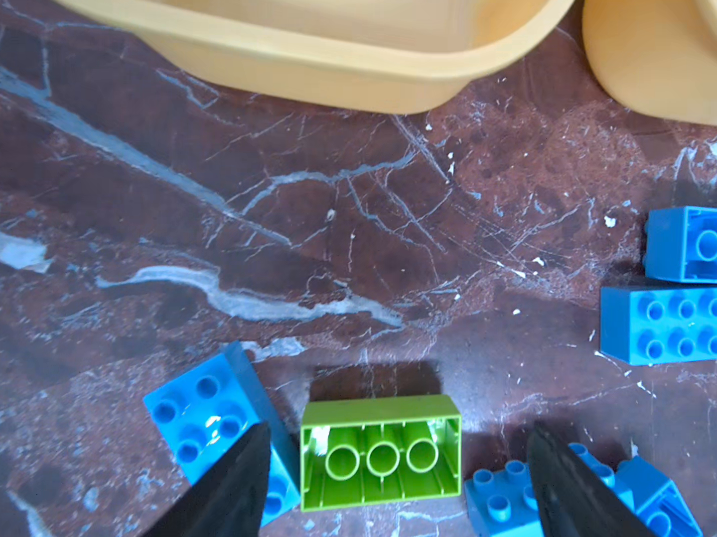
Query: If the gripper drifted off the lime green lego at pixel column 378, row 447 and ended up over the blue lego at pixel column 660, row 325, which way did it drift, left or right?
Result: Right
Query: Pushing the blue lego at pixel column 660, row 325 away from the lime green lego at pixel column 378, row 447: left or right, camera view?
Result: Right
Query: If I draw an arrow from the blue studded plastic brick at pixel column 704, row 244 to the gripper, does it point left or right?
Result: Left
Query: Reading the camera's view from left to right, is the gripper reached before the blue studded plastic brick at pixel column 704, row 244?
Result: Yes
